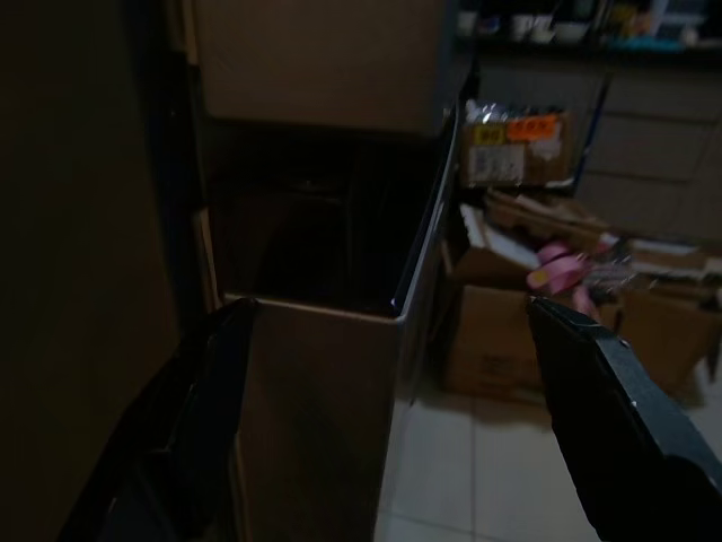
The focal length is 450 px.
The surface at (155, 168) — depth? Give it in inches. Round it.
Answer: 4 in.
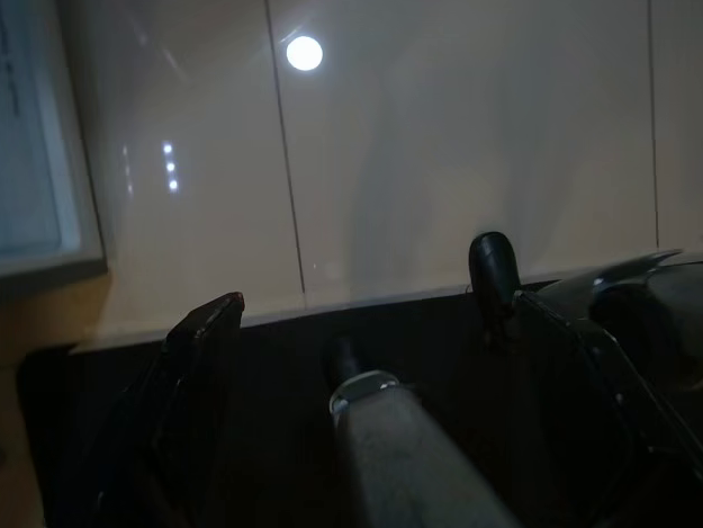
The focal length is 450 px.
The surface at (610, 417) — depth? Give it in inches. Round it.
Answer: 3 in.
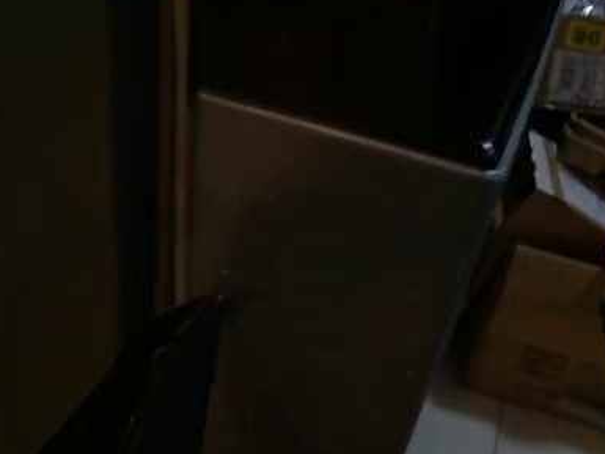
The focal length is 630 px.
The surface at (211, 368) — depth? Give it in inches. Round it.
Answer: 4 in.
